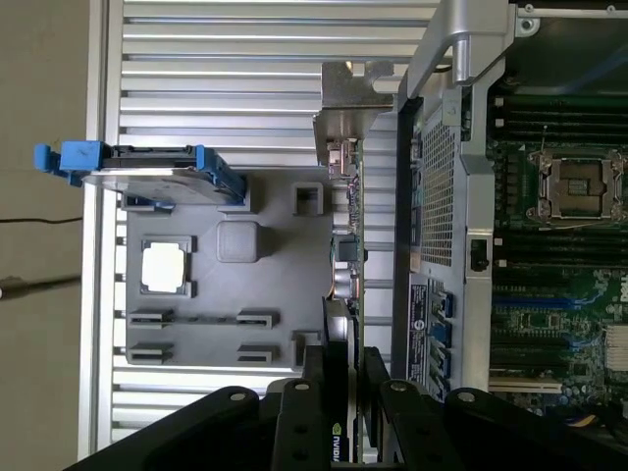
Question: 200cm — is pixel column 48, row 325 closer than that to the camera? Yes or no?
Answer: Yes.

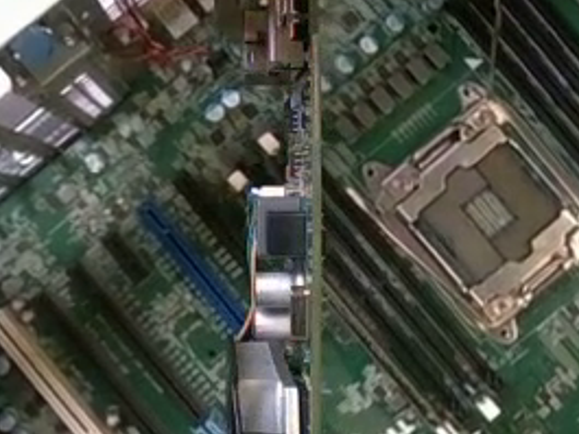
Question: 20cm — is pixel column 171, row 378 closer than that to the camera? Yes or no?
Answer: No.

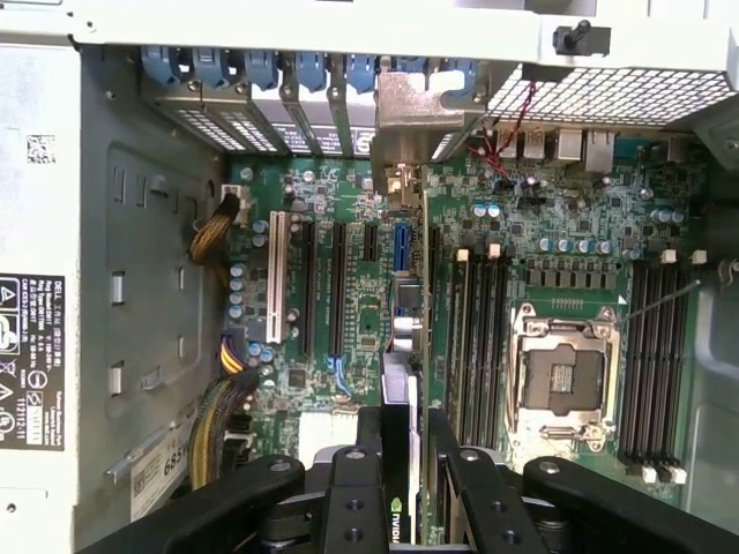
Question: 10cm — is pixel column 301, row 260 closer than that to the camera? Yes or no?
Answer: No.

